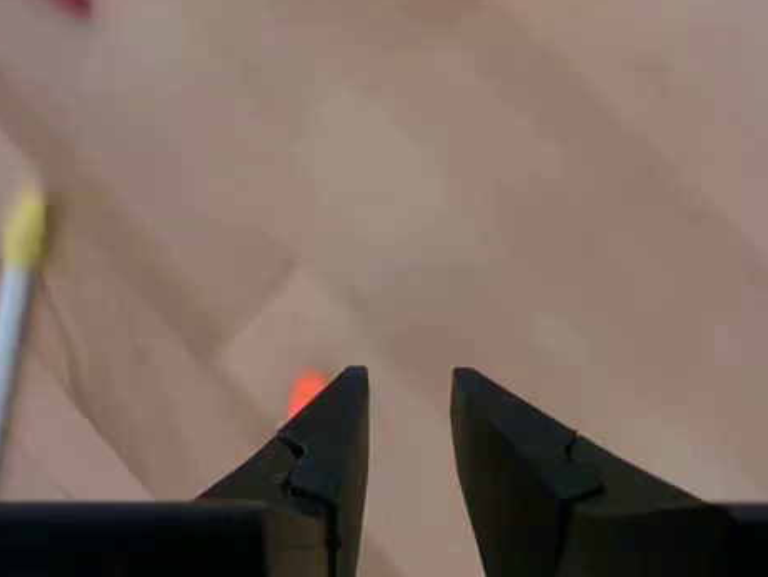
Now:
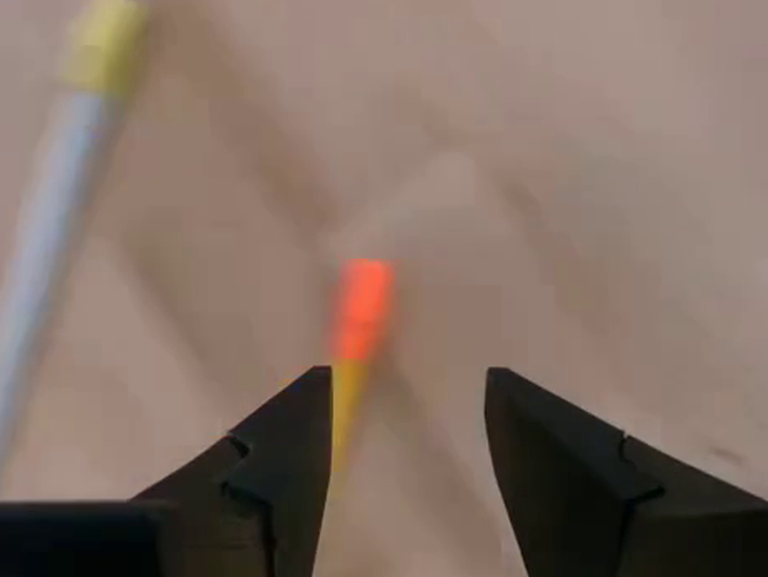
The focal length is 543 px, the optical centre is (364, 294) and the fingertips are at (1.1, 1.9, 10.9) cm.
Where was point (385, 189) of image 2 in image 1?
[253, 305]
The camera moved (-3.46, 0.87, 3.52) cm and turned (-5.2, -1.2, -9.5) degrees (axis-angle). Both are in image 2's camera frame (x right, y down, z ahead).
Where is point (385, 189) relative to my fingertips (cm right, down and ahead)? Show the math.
Match in image 1: (253, 305)
Lens distortion: small
Corrected for the turn = (253, 305) rotated by (5.2, 1.2, 9.5) degrees = (268, 238)
Parallax in x = 268 - 385 = -117 px
Pixels from centre = 268 - 364 = -96 px
Depth = (focal length * move right - pixels from centre * move ahead) / parallax = (543 * (-3.46) - (-96) * 3.52) / (-117) = (-1878.78 - (-337.92)) / (-117) = -1540.86 / (-117) = 13.2 cm
Right of the camera = (x - centre x) * depth / focal length = (385 - 364) * 13.2 / 543 = 0.5 cm
Down from the camera = (y - centre y) * depth / focal length = (189 - 294) * 13.2 / 543 = -2.6 cm
From the fingertips = (right, down, depth) - fingertips = (0.5, -2.6, 13.2) - (1.1, 1.9, 10.9) = (-0.6, -4.5, 2.3) cm
If I closed now, would that point be between the fingertips? no
